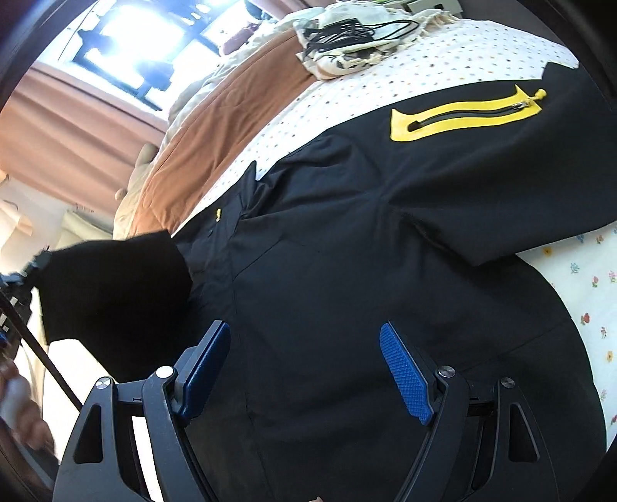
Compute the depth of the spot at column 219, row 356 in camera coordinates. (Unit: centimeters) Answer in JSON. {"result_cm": 9.0}
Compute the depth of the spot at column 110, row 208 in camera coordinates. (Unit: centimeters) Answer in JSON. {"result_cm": 127.0}
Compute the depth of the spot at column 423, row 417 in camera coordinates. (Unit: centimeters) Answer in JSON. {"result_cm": 5.5}
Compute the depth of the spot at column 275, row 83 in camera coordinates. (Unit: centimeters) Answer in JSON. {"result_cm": 46.9}
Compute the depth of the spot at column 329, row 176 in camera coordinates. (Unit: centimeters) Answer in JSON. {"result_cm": 23.6}
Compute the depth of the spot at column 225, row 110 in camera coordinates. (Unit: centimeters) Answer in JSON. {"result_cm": 49.0}
